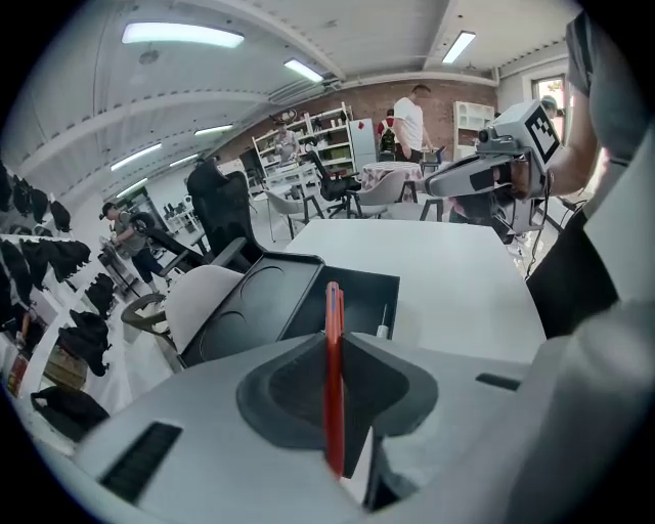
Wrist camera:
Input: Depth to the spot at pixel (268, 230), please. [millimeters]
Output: 2408 millimeters.
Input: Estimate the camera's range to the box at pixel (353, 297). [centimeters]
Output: 26 centimeters.
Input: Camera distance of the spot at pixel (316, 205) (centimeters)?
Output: 137 centimeters.
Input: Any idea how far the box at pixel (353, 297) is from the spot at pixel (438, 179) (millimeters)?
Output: 210 millimeters.
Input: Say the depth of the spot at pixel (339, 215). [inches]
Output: 86 inches.
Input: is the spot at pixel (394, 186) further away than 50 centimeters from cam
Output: Yes.
